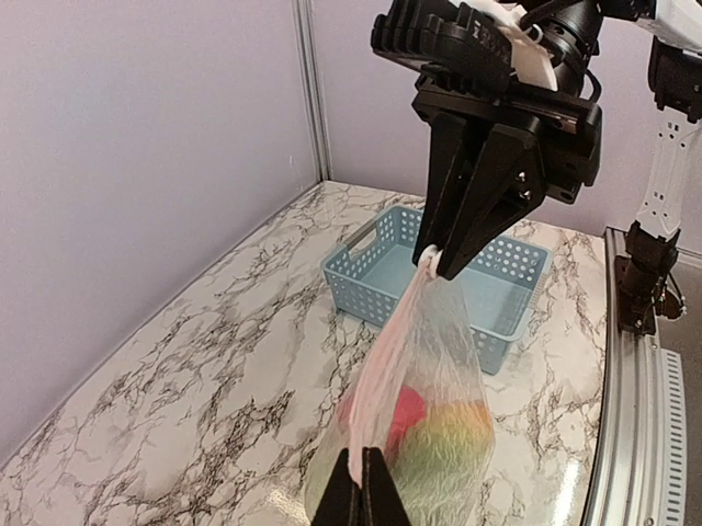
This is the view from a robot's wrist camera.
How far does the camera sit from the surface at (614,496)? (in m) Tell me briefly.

The depth of the surface at (614,496) is 0.288 meters.

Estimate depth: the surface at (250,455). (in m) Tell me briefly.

From the lens, the surface at (250,455) is about 0.389 meters away.

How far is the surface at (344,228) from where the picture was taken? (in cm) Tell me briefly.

The surface at (344,228) appears at a camera distance of 76.2 centimeters.

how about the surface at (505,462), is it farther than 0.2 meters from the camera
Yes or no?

Yes

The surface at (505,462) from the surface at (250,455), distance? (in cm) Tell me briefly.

The distance separating the surface at (505,462) and the surface at (250,455) is roughly 29.3 centimeters.

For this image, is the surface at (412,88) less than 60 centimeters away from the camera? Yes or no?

No

